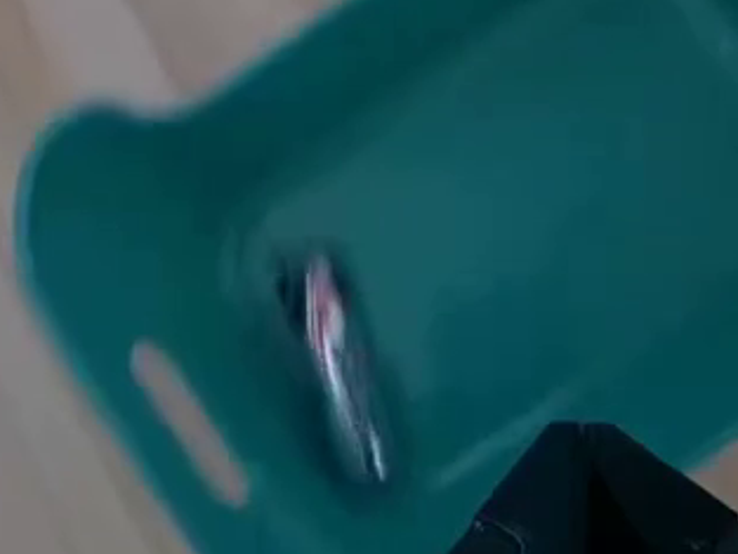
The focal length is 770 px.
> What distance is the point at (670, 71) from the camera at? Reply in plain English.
Along the camera's viewing axis, the point at (670, 71) is 16.9 centimeters out.
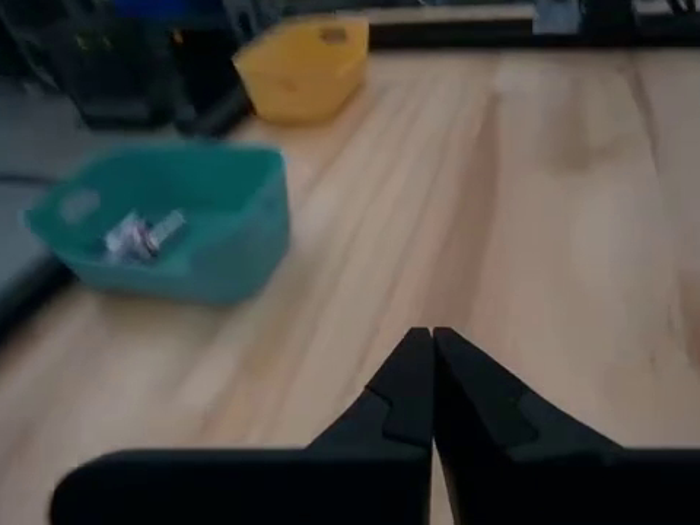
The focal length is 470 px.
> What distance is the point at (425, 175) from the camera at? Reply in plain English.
Along the camera's viewing axis, the point at (425, 175) is 37.7 centimeters out.
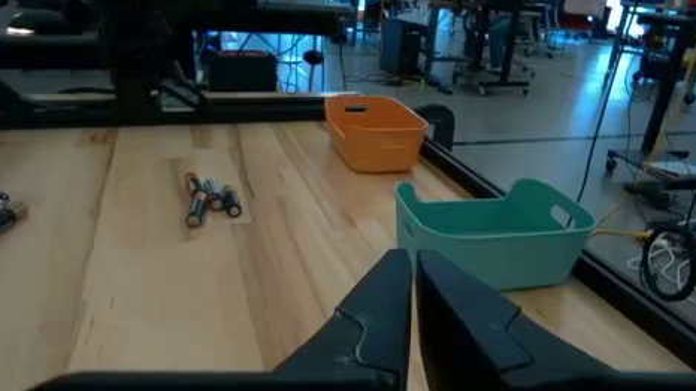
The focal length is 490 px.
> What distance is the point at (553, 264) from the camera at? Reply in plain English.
Along the camera's viewing axis, the point at (553, 264) is 35.5 centimeters out.
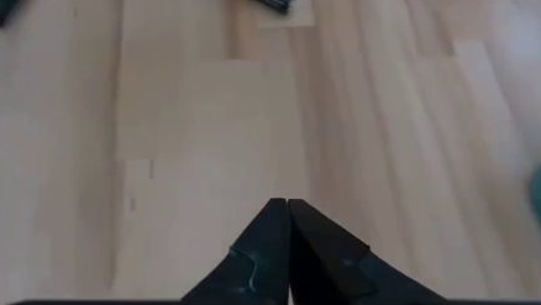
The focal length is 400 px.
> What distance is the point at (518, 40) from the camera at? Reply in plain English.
Along the camera's viewing axis, the point at (518, 40) is 29.8 centimeters out.
